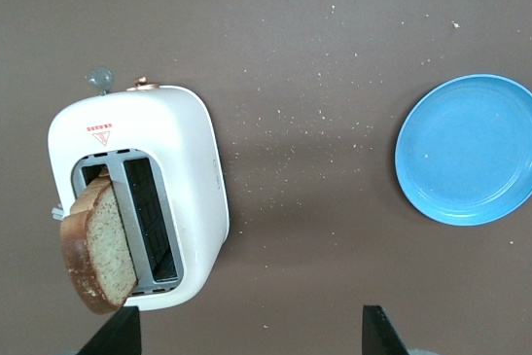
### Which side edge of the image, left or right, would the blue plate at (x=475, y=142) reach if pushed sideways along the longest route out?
Left

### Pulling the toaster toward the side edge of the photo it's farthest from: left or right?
Right

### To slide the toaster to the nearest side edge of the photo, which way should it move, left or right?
Left

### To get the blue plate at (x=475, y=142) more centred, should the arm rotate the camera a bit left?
No

